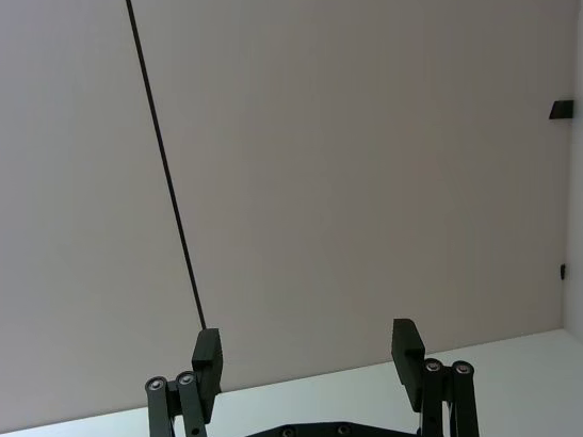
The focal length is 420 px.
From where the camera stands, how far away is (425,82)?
0.404 meters

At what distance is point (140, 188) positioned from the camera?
410 mm

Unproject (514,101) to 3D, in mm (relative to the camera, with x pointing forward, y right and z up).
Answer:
(417, 225, 118)

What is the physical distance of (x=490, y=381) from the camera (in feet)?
1.476

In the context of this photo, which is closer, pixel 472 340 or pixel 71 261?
pixel 71 261

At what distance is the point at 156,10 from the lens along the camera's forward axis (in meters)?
0.367

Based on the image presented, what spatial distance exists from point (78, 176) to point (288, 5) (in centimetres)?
25.3

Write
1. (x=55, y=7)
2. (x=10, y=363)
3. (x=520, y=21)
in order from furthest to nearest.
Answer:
(x=10, y=363) → (x=520, y=21) → (x=55, y=7)

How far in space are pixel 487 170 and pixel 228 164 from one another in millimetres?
268

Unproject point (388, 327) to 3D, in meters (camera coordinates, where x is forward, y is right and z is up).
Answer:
(0.479, 0.111, -0.125)

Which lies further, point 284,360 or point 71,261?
point 284,360

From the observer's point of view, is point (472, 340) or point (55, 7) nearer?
point (55, 7)

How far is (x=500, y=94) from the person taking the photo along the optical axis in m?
0.414

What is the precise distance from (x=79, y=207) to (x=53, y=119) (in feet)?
0.277

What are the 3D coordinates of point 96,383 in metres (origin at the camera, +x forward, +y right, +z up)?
(0.466, -0.216, -0.182)

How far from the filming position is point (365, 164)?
422 mm

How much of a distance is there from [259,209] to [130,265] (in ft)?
0.474

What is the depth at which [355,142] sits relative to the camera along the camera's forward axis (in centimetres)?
41.5

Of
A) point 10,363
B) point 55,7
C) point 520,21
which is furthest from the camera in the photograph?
point 10,363

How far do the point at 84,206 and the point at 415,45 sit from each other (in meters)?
0.354

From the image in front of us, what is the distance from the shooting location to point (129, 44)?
0.373m

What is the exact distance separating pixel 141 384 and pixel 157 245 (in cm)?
16.6

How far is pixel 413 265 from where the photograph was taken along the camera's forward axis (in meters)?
0.459
